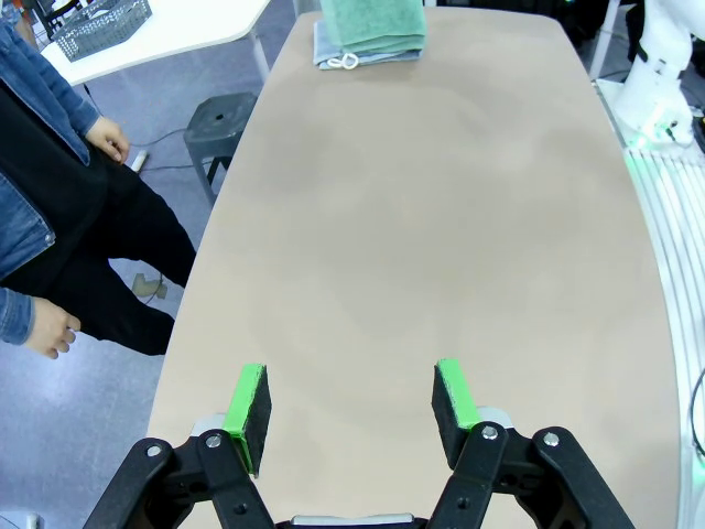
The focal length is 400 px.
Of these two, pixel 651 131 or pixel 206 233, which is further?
pixel 651 131

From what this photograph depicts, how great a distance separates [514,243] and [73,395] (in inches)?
68.30

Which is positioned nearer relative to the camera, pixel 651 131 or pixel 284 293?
pixel 284 293

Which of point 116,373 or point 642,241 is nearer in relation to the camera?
point 642,241

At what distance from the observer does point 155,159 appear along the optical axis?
1952 millimetres

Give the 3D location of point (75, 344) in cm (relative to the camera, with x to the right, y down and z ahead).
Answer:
(-122.4, 31.9, 146.4)

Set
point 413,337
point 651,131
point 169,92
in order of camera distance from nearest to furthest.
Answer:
point 413,337, point 651,131, point 169,92

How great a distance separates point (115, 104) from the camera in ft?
7.710

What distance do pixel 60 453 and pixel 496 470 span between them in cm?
184.7

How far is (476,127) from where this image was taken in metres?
0.544

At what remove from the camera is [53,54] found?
1.079 meters

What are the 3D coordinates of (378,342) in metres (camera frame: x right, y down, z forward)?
(0.028, 0.072, 0.411)

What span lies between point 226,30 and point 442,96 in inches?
24.04

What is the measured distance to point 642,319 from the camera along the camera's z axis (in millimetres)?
378

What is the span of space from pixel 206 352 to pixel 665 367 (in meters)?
0.530

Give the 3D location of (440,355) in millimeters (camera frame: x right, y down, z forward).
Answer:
(91, 84, 396)

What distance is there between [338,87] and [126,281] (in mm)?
1416

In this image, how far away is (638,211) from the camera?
1.459 ft

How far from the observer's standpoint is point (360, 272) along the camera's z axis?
452 millimetres

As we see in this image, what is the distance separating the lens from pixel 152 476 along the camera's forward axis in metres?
0.077

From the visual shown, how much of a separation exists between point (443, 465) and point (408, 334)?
0.140 metres

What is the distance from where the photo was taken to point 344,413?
1.247ft

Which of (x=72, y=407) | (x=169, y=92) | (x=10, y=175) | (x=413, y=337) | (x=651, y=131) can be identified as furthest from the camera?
(x=169, y=92)
